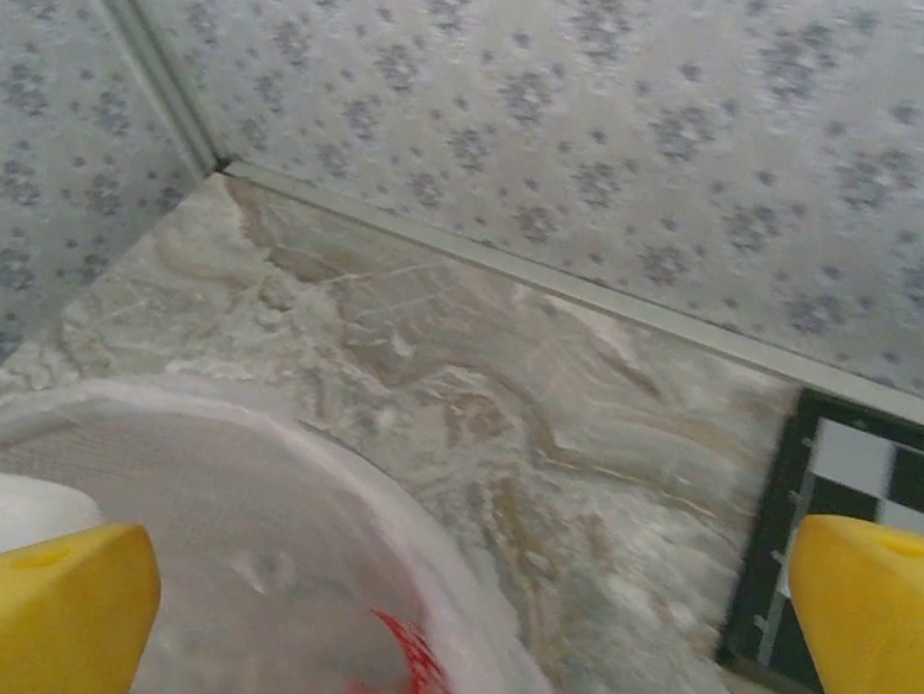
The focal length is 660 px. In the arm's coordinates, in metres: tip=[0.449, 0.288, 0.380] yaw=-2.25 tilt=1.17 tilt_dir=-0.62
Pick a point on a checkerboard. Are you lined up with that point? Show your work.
Checkerboard: pixel (855, 462)
Spot straight below the gripper: (515, 666)
Offset right in the image ≈ 0.199 m
Offset up in the image ≈ 0.159 m
Image right, in the arm's axes = (cos(yaw), sin(yaw)) = (cos(-2.25), sin(-2.25)) = (-0.628, -0.778)
Image up, in the arm's axes = (-sin(yaw), cos(yaw)) = (0.778, -0.628)
Move = offset right × image right + offset up × image up = 0.199 × (-0.628, -0.778) + 0.159 × (0.778, -0.628) = (-0.001, -0.255) m
Target = tip + move = (0.449, 0.288) + (-0.001, -0.255) = (0.448, 0.033) m
Distance to move = √((-0.001)² + (-0.255)²) = 0.255 m
Lined up (within 0.02 m)? 0.255 ≥ 0.02, so no
